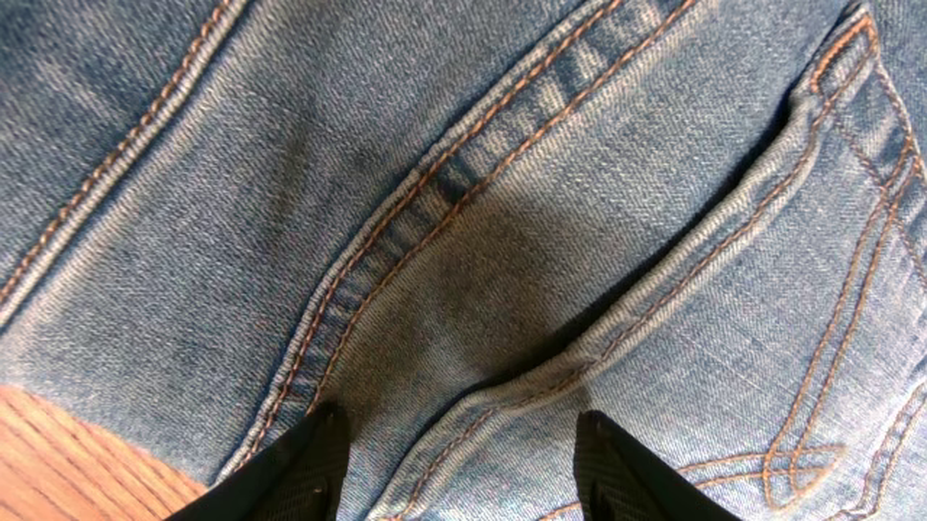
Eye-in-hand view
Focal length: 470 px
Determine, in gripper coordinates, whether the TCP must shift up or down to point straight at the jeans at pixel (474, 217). up
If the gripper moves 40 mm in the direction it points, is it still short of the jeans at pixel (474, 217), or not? no
